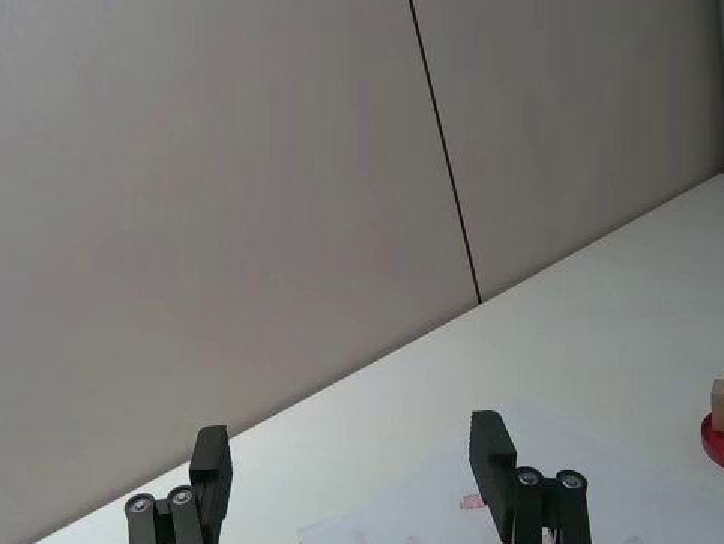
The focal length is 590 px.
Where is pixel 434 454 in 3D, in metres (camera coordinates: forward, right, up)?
(0.437, 0.051, -0.130)

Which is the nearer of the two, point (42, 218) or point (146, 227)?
point (42, 218)

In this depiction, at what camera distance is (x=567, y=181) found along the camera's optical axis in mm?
672

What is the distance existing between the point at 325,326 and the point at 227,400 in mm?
108

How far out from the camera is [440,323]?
61.1 centimetres

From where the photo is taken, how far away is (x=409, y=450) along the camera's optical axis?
0.447m

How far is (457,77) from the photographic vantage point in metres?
0.572

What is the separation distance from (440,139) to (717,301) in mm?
287

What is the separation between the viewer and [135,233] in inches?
17.49

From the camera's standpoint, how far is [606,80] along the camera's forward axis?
67.6cm

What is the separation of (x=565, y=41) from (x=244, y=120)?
0.375 meters

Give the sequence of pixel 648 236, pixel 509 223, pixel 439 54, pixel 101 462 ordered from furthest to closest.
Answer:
pixel 648 236, pixel 509 223, pixel 439 54, pixel 101 462

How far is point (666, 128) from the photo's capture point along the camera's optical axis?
0.744 meters

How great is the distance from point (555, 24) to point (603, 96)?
108mm

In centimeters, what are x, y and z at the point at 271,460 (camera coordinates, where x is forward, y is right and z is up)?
(46.3, -7.1, -14.6)

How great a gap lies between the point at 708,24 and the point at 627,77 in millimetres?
161

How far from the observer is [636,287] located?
1.956 feet

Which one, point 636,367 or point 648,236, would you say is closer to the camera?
point 636,367

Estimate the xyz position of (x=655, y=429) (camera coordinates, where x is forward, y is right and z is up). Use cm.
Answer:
(42.4, 20.0, -10.7)

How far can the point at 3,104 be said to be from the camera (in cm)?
38.2

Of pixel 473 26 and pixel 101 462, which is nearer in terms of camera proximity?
pixel 101 462

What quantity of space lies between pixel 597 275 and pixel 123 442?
0.481m

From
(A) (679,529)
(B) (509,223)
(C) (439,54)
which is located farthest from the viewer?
(B) (509,223)
